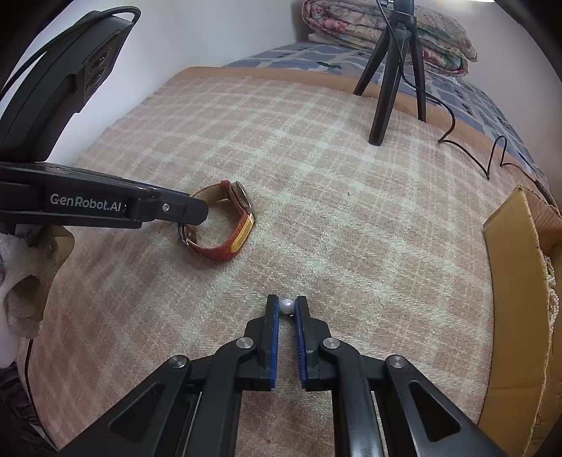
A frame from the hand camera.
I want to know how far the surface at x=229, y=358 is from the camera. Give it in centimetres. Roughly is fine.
I'd say 7 cm.
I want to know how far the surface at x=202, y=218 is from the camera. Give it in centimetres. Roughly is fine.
I'd say 15 cm.
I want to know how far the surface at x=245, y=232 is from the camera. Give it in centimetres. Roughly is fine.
I'd say 14 cm.
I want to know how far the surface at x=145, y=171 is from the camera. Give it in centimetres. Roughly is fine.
I'd say 20 cm.
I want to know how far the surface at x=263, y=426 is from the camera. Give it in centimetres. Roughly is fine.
I'd say 9 cm.
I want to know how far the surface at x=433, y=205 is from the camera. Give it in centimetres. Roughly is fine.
I'd say 16 cm.
